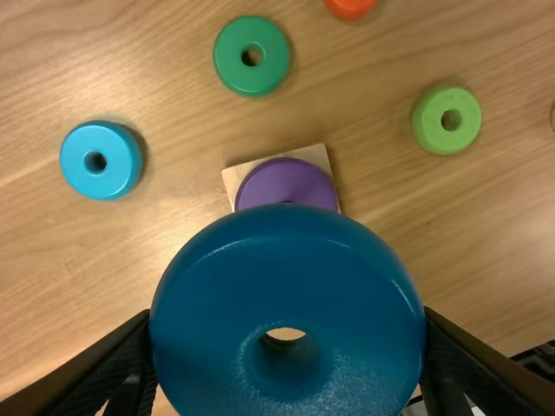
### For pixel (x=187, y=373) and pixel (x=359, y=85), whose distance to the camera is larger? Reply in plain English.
Of pixel (x=187, y=373) and pixel (x=359, y=85), the camera is farther from pixel (x=359, y=85).

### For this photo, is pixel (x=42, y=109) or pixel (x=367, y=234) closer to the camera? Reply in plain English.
Comparing how far pixel (x=42, y=109) and pixel (x=367, y=234) are from the camera, the nearer is pixel (x=367, y=234).

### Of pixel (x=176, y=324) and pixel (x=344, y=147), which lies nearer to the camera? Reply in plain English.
Of pixel (x=176, y=324) and pixel (x=344, y=147), the one in front from the camera's view is pixel (x=176, y=324).

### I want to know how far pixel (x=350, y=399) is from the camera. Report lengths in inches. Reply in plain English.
Looking through the camera, pixel (x=350, y=399) is about 3.1 inches away.

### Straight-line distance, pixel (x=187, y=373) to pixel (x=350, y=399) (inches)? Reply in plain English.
distance from pixel (x=187, y=373) to pixel (x=350, y=399) is roughly 1.5 inches

